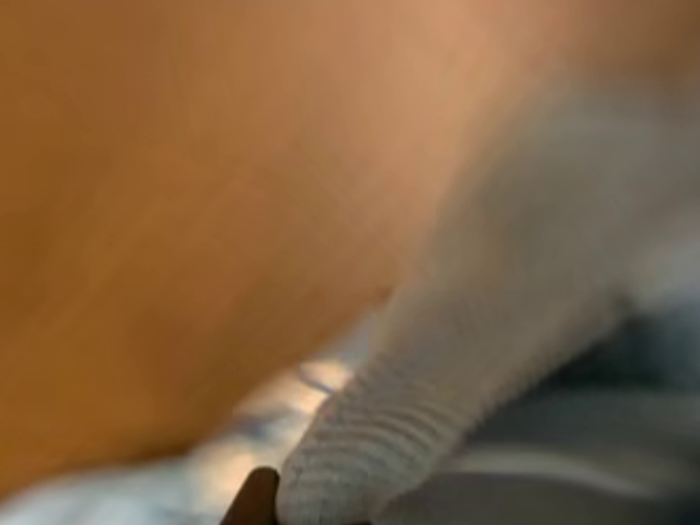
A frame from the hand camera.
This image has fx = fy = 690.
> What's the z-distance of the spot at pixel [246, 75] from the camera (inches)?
The depth is 8.7 in.
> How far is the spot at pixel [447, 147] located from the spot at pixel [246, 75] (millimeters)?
Roughly 69 mm in a straight line.
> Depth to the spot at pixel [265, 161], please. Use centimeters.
Roughly 22.7 cm from the viewpoint.
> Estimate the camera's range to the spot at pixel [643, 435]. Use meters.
Around 0.210 m.
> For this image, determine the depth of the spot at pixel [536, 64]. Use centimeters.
The camera is 19.2 cm from the spot at pixel [536, 64].
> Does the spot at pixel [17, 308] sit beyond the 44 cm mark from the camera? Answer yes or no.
no
